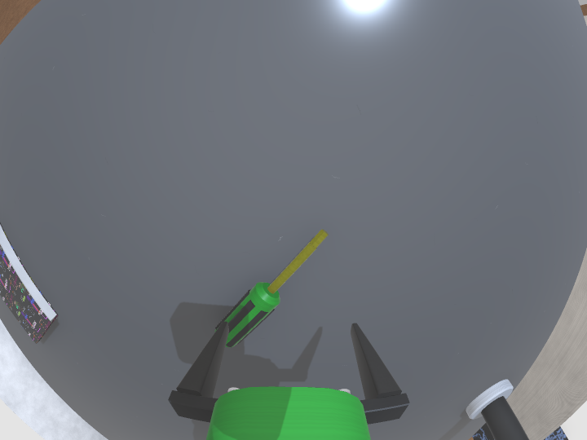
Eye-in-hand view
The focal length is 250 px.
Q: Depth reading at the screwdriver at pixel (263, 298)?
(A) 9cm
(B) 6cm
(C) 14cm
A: (C)
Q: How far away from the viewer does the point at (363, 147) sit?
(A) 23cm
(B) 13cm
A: (B)
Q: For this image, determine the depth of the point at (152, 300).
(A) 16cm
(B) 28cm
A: (A)
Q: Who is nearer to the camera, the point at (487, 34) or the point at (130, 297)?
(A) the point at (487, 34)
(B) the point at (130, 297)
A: (A)
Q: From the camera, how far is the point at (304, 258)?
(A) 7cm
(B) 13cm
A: (B)
